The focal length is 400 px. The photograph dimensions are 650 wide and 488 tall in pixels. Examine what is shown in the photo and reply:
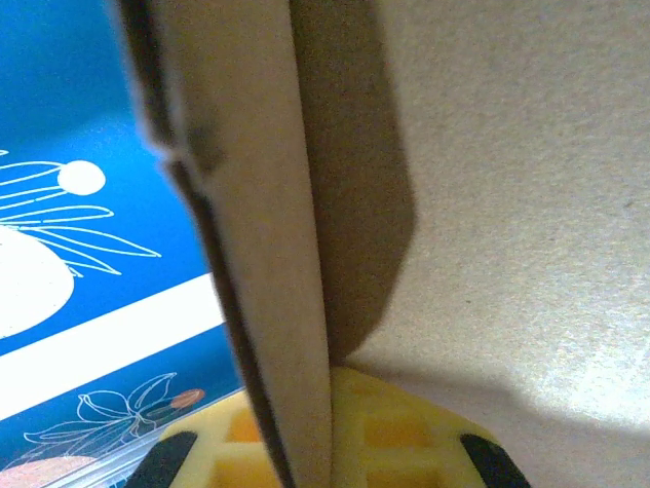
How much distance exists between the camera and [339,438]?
0.06m

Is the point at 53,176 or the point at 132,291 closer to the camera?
the point at 53,176

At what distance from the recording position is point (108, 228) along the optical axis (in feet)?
1.30

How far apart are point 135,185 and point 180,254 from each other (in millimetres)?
113

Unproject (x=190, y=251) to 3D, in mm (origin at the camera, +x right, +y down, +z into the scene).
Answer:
(-158, 9, 471)

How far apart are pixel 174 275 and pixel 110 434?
1.278ft

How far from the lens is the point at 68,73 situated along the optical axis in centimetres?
28.8

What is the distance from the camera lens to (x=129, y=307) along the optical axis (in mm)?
489

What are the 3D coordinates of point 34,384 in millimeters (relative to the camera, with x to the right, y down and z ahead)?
(-368, 178, 503)

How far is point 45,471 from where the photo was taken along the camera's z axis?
0.66 m

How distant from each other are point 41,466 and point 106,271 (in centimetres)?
45.9

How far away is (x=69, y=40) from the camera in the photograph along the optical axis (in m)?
0.27

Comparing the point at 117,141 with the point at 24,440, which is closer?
the point at 117,141

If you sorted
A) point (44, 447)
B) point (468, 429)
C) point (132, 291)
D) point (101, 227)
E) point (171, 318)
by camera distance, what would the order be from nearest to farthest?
1. point (468, 429)
2. point (101, 227)
3. point (132, 291)
4. point (171, 318)
5. point (44, 447)

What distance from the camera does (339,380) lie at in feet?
0.27

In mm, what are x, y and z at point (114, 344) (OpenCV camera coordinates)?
(-276, 132, 524)

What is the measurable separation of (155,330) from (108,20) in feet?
1.28

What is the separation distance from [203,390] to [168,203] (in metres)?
0.45

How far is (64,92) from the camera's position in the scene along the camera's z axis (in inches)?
11.62

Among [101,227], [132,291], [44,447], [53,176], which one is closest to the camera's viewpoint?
[53,176]

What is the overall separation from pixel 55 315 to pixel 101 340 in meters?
0.08

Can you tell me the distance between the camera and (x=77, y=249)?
0.40 metres

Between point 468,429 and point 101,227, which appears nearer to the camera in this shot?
point 468,429
